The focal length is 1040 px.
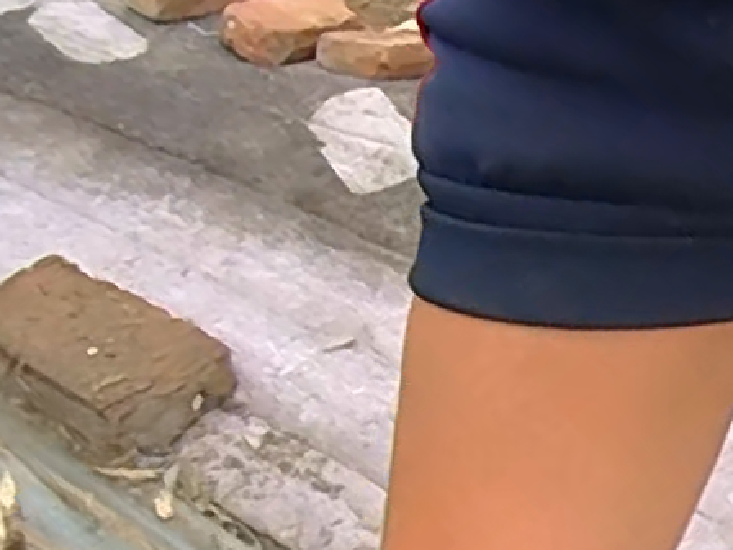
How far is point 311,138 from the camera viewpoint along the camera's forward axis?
48.64 inches

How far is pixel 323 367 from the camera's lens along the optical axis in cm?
90.9

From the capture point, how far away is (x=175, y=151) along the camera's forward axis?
1.25 m

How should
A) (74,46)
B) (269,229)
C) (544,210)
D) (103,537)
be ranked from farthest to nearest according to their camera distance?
(74,46) > (269,229) > (103,537) > (544,210)

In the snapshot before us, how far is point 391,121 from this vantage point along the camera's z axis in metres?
1.24

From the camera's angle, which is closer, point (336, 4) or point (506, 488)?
point (506, 488)

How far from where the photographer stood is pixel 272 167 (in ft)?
3.91

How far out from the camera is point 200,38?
4.890 ft

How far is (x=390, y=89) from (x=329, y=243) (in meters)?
0.32

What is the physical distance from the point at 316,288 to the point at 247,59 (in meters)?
0.54

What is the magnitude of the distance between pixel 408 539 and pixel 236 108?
1.12 m

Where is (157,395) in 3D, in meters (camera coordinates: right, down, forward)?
(-0.164, 0.095, 0.812)

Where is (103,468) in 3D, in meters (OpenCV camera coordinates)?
(-0.204, 0.151, 0.803)

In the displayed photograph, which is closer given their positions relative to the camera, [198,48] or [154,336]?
[154,336]

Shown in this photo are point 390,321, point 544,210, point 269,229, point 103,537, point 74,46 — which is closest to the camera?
point 544,210

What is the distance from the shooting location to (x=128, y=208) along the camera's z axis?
1.14 meters

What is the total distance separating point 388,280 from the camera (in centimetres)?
101.7

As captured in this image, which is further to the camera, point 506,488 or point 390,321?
point 390,321

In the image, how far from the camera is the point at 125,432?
79.8 centimetres

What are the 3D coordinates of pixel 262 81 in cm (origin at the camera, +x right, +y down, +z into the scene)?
(-13.8, -25.7, 137.5)

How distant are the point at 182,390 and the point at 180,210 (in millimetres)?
358

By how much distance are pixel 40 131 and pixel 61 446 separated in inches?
23.50

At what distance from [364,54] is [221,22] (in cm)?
24.3
